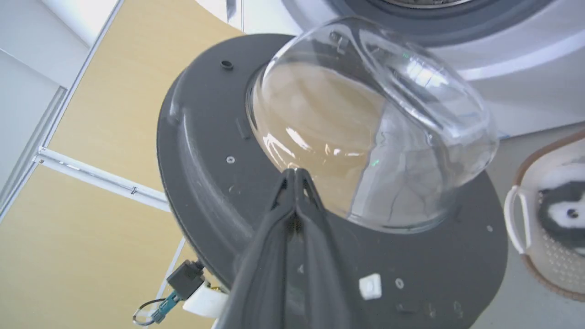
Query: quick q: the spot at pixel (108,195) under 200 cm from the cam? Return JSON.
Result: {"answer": true}
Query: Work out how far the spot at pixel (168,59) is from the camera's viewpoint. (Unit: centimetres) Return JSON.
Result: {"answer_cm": 93.7}
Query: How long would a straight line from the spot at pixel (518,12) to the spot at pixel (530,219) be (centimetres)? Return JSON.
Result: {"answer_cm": 31.6}
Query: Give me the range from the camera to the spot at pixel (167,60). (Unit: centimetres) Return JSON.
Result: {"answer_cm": 93.5}
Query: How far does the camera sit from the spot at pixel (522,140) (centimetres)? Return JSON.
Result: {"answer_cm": 50.8}
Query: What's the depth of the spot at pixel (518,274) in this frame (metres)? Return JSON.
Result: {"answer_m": 0.436}
